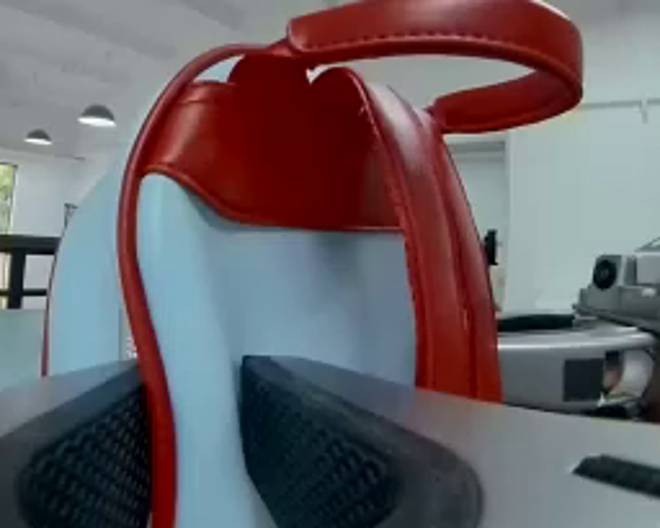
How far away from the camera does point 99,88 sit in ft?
21.529

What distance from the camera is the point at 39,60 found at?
4952 millimetres

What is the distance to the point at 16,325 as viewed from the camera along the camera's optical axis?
117.5cm

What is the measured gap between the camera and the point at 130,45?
5.081 meters

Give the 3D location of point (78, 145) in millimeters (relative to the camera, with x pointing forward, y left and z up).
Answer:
(6921, 5370, 2411)

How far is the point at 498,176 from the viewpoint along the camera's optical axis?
5870mm

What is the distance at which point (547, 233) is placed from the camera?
12.513 feet

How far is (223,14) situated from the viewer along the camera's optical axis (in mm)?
4604

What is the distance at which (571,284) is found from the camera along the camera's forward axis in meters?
3.792

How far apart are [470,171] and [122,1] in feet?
19.149

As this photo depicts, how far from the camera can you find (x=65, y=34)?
4.506m

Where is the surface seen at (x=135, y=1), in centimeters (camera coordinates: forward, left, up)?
(406.8, 256.4, 360.7)

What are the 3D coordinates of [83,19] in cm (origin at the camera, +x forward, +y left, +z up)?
(425.0, 359.6, 362.9)
